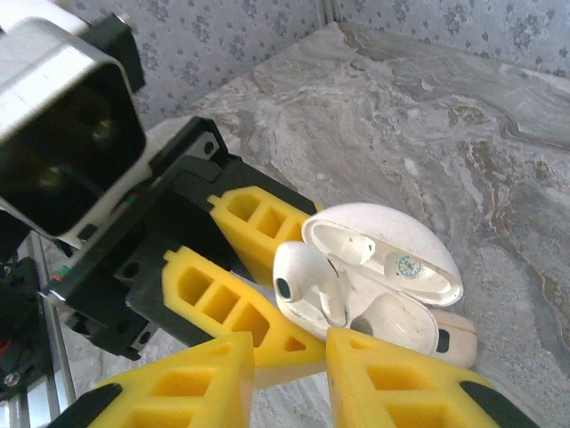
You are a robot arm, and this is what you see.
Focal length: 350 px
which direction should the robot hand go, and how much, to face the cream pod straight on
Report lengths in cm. right by 2.4 centimeters and up by 1.2 centimeters
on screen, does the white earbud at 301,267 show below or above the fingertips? above
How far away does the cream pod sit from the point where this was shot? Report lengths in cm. 10.5 centimeters
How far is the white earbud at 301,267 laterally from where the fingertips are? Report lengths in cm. right by 0.3 centimeters
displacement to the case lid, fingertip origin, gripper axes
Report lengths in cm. right by 2.4 centimeters, up by 2.4 centimeters and forward by 1.6 centimeters
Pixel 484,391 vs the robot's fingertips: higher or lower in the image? lower
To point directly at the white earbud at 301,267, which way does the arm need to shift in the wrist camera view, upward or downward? up
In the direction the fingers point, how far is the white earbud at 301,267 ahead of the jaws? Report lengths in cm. 1.1 centimeters
